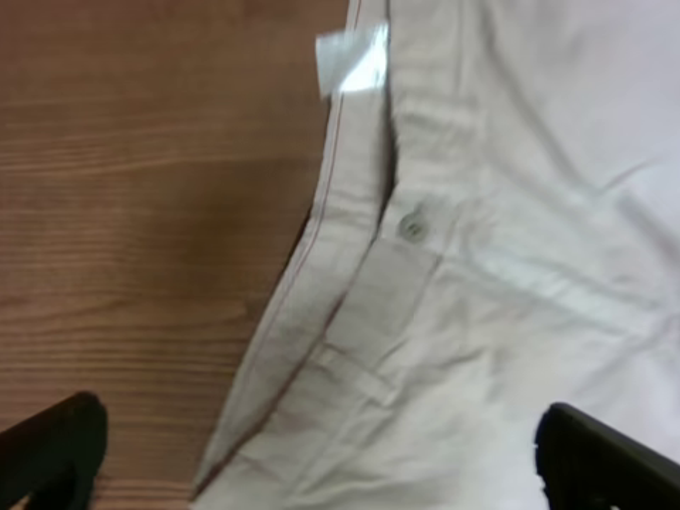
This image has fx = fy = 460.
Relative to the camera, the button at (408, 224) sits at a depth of 0.287 m.
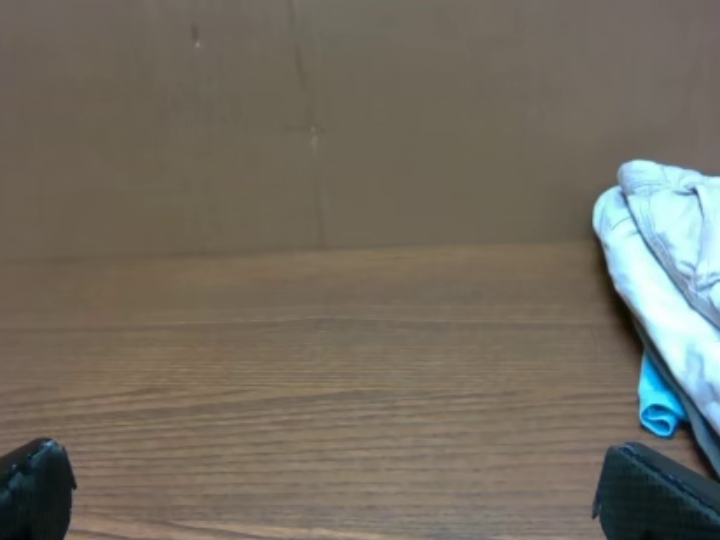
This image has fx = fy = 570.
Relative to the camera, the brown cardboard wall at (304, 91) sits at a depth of 0.565 m.
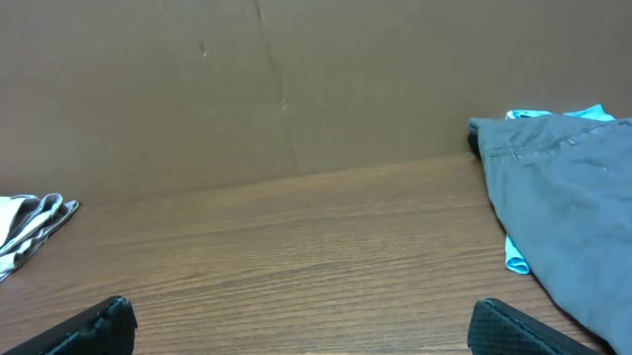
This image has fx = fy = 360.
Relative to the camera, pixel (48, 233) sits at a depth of 0.606 m.
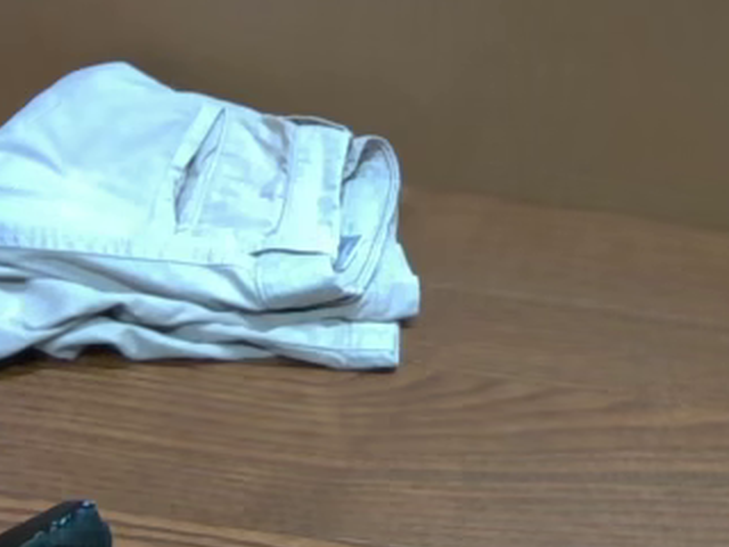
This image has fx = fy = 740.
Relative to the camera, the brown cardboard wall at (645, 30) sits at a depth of 0.517 m.
